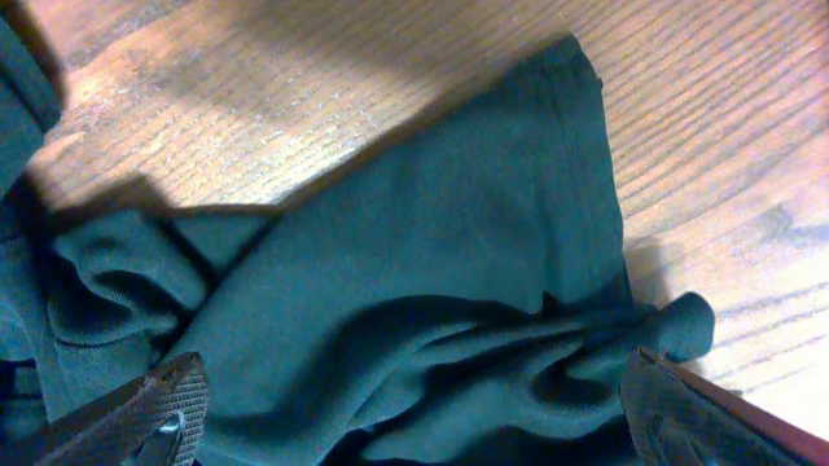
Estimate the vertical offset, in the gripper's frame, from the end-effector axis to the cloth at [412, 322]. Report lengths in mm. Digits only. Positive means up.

-42

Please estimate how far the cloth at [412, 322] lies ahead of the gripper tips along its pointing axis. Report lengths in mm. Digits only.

79

